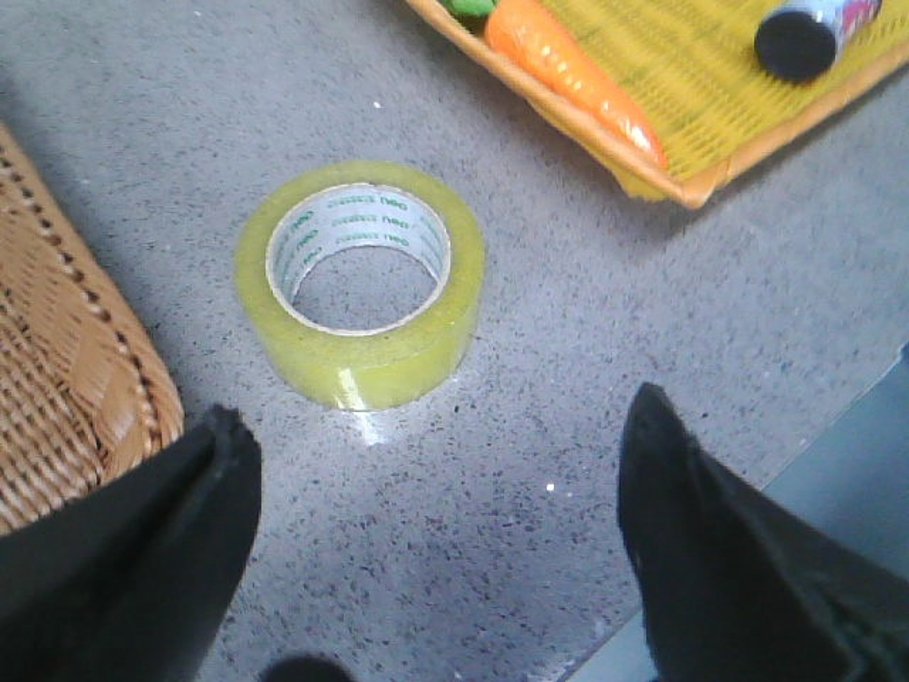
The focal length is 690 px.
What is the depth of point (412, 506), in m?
0.30
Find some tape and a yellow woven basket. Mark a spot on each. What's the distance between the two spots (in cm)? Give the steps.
Tape: at (348, 205), depth ≈ 34.0 cm
Yellow woven basket: at (679, 56), depth ≈ 43.7 cm
Gap in the image plane ≈ 21.9 cm
Depth gap = 43.7 − 34.0 = 9.7 cm
Straight-line distance = √(gap in the image plane² + depth gap²) = √(21.9² + 9.7²) = 24.0 cm
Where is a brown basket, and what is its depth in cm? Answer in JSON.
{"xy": [90, 404], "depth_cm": 30.3}
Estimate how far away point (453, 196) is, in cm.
32.7
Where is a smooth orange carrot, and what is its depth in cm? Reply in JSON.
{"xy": [526, 31], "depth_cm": 39.6}
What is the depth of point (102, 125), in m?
0.41
